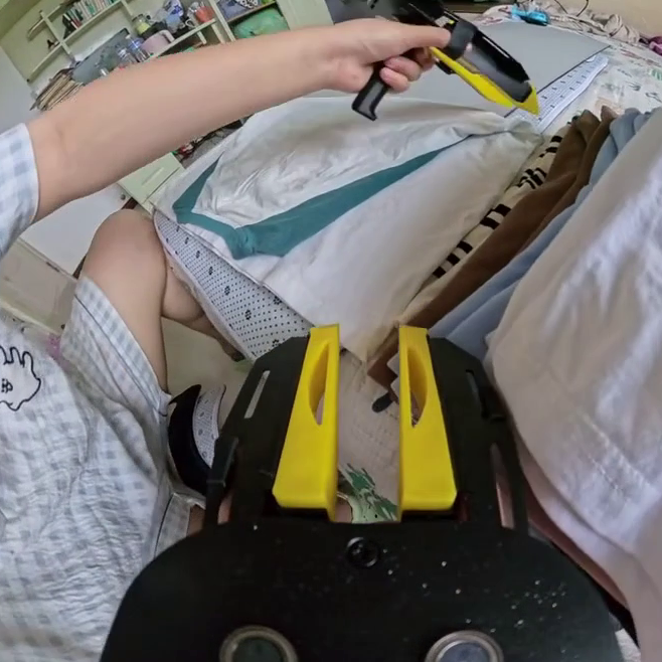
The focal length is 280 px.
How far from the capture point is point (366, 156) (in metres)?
0.342

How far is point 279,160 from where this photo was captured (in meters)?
0.414

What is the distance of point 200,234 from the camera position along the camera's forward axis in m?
0.403

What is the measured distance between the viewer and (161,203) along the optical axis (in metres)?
0.528

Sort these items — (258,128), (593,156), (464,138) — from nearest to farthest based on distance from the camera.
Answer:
(593,156) → (464,138) → (258,128)

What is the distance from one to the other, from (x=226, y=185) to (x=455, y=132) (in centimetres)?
37.4

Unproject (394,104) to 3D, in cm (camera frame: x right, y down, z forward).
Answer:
(9.8, -39.4, 39.0)

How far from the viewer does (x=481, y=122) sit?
11.79 inches

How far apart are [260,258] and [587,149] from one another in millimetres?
392

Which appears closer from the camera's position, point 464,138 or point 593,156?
point 593,156

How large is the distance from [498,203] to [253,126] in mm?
572

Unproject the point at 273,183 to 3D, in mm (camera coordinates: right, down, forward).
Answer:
(-90, -219, 389)

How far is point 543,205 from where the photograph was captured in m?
0.209

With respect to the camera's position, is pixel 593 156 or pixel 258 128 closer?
pixel 593 156

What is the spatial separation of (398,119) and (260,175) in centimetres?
23.6

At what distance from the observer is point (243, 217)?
380 millimetres

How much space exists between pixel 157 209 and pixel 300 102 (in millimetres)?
393

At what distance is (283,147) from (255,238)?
0.219 m

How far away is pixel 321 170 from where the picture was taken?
362mm

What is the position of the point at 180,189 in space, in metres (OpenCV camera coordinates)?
(-0.328, -0.299, 0.523)

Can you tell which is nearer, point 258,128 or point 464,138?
point 464,138

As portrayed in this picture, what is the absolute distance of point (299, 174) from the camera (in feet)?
1.233

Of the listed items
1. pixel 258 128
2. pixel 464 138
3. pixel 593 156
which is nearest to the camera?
pixel 593 156
